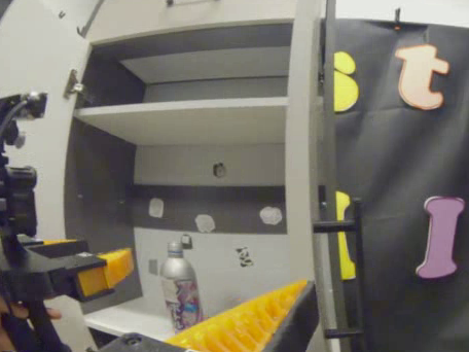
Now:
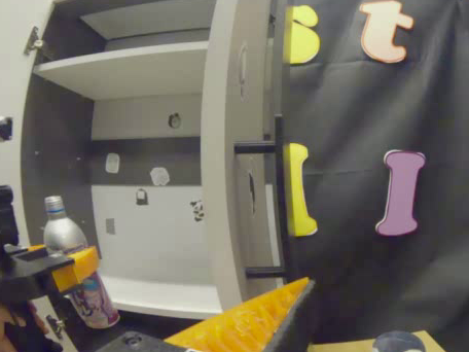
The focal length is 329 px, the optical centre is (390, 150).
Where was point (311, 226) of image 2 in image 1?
[352, 271]
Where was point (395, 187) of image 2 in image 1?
[435, 232]
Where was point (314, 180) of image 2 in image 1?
[356, 226]
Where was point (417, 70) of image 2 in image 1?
[454, 116]
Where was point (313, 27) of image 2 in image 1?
[351, 74]
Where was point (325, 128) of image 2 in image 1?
[366, 175]
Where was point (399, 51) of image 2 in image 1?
[436, 98]
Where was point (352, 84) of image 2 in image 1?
[391, 132]
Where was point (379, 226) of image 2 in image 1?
[419, 270]
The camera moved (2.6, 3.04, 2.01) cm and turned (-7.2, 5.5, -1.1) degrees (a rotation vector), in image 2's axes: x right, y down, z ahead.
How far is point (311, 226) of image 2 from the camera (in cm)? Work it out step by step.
In image 1: (352, 271)
Lens distortion: too large to triangulate
Estimated depth: about 90.6 cm
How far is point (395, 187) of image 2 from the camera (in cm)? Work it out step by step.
In image 1: (435, 232)
Lens distortion: too large to triangulate
Estimated depth: about 97.6 cm
